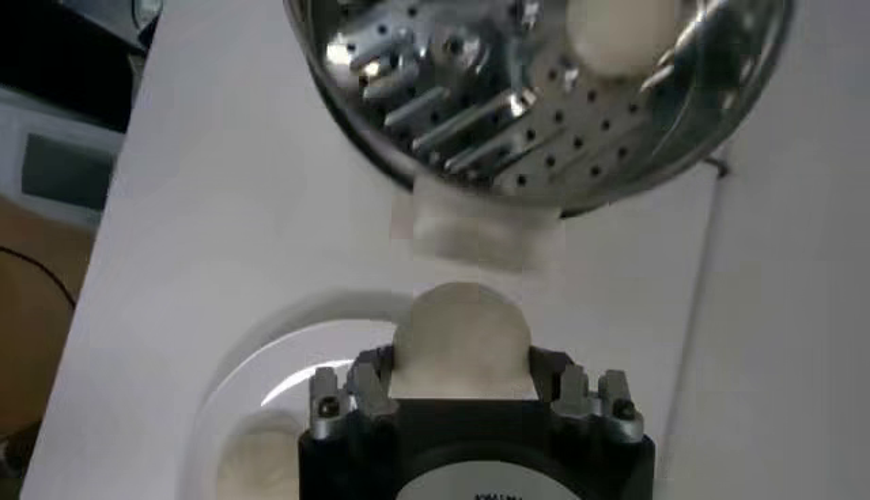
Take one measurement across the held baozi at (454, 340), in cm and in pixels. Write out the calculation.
Actual size ≈ 7.4 cm
Edges: (393, 340), (530, 340)
Apparent size = 530 − 393 = 137 px
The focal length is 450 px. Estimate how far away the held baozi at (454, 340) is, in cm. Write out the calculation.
Depth = focal length × actual size ÷ apparent size = 450 × 7.4 ÷ 137 = 24.3 cm
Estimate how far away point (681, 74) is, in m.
0.298
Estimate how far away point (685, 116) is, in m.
0.298
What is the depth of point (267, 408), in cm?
42.2
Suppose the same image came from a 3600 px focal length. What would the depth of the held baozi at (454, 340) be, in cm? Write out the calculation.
Depth = focal length × actual size ÷ apparent size = 3600 × 7.4 ÷ 137 = 194.5 cm
